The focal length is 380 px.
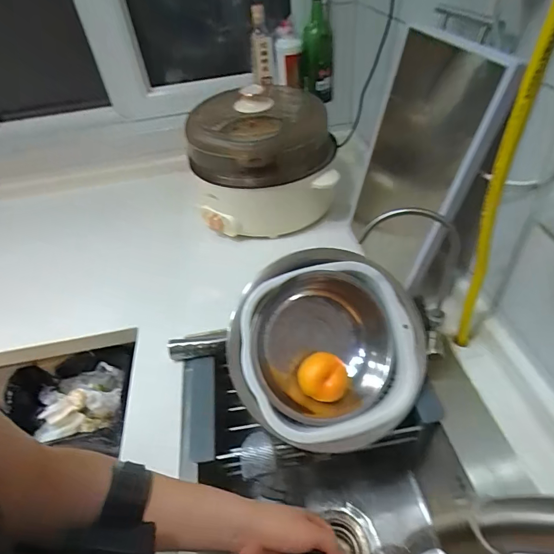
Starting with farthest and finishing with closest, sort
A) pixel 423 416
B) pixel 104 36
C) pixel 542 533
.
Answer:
1. pixel 104 36
2. pixel 423 416
3. pixel 542 533

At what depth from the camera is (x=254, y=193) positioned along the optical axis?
2.537 feet

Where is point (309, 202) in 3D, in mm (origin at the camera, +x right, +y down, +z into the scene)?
(70, -161, 815)

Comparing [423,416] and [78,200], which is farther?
[78,200]

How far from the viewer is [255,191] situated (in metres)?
0.771

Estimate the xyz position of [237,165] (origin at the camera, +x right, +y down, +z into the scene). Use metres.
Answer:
(-0.081, -0.230, 0.779)

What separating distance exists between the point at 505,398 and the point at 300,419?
0.302 metres

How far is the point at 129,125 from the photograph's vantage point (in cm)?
103.8

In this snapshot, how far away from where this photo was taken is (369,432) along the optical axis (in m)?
0.542

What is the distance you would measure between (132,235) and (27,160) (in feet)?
1.152

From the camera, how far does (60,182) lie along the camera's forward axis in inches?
41.81

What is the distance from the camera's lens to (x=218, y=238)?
35.71 inches

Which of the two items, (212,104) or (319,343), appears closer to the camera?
(319,343)

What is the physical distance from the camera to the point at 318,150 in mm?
798

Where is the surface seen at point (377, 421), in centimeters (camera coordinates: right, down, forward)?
(14.5, 20.9, 54.6)

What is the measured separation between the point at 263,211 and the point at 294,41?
435 millimetres

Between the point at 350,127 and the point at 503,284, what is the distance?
72.6cm

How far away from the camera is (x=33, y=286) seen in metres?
1.072

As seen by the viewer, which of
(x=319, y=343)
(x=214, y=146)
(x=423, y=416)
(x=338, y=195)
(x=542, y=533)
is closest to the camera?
(x=542, y=533)

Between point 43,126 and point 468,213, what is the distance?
1107 mm

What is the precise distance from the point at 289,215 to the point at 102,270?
60.2 centimetres

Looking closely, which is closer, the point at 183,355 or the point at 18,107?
the point at 183,355

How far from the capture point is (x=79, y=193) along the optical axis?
1.066 metres
